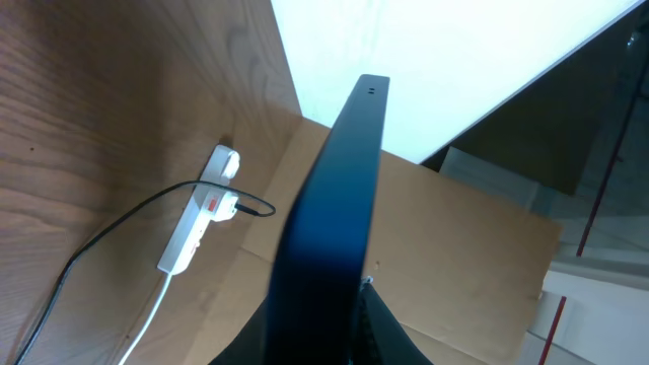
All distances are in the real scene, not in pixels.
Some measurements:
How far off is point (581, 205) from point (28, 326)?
319.4 cm

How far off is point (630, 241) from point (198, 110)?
316.2 cm

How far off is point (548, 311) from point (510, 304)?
221.9 cm

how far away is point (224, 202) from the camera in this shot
47.5 cm

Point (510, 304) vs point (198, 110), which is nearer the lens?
Point (198, 110)

